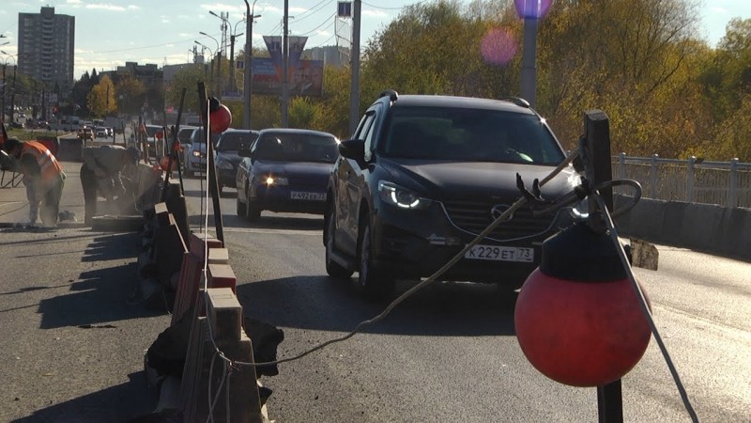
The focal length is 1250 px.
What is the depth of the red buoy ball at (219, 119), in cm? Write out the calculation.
Edges: (220, 105), (220, 133)
Physical size: about 24.0 cm
Size in the image = 133 - 105 = 28 px
Distance from the camera = focal length * physical size / size in the image = 1250 * 24.0 / 28 = 1071.4 cm
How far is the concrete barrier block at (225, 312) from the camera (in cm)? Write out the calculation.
Edges: (223, 287), (226, 343)
Physical size: about 24.1 cm
Size in the image = sqrt((226 - 223)^2 + (343 - 287)^2) = 56 px
Distance from the camera = focal length * physical size / size in the image = 1250 * 24.1 / 56 = 537.9 cm
